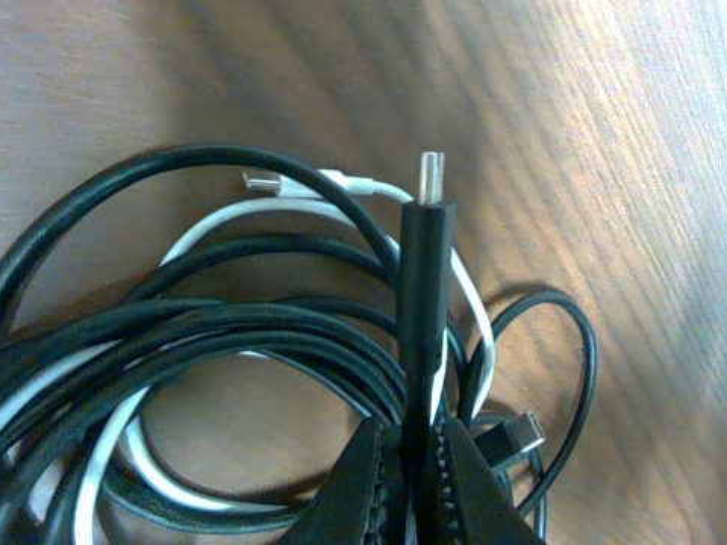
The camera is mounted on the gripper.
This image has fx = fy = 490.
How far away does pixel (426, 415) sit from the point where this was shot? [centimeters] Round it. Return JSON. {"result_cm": 8}
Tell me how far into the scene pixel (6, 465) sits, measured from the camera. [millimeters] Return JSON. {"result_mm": 100}
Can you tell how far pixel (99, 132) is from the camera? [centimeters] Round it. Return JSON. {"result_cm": 10}
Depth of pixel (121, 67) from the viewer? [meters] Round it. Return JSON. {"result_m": 0.10}
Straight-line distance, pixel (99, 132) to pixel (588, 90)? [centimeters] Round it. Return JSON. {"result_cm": 16}
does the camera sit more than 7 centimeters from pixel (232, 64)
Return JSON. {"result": true}
